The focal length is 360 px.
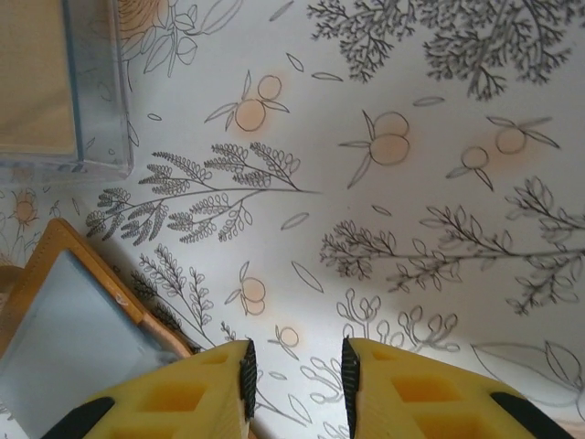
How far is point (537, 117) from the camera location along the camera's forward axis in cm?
8.7

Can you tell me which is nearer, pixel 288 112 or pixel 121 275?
pixel 288 112

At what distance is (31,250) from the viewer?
17.9 cm

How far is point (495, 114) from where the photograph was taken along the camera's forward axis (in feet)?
0.298

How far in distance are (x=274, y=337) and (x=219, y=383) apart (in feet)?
0.193

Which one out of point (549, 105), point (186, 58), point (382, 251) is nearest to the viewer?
point (549, 105)

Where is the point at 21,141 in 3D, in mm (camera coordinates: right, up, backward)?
(-79, 23, -102)

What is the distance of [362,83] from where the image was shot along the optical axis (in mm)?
104

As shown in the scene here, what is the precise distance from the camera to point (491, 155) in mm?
92

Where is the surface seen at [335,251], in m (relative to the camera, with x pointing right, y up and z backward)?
(0.013, -0.010, -0.113)

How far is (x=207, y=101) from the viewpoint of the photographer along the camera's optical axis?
0.126 metres

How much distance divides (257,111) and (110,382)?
0.124 metres

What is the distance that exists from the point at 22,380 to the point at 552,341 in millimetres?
217

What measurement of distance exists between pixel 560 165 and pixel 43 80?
0.147 m

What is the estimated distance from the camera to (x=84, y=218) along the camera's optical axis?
0.524 feet

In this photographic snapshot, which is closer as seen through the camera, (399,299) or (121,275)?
(399,299)

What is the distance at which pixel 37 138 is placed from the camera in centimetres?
10.5

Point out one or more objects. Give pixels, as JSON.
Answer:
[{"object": "clear plastic rack", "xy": [91, 91]}]
